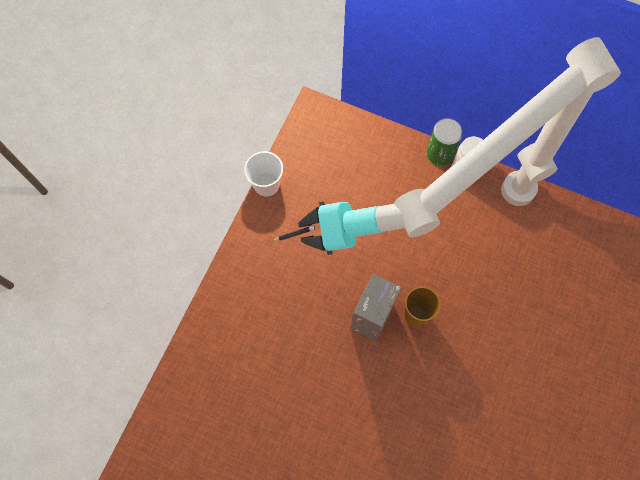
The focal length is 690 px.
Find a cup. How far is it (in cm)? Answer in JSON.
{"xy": [264, 172], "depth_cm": 165.9}
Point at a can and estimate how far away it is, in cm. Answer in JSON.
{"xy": [444, 141], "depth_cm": 155.9}
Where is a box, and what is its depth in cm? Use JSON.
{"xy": [374, 307], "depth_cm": 139.7}
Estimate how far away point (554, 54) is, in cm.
169.5
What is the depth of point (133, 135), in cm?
273.2
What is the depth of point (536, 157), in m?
1.437
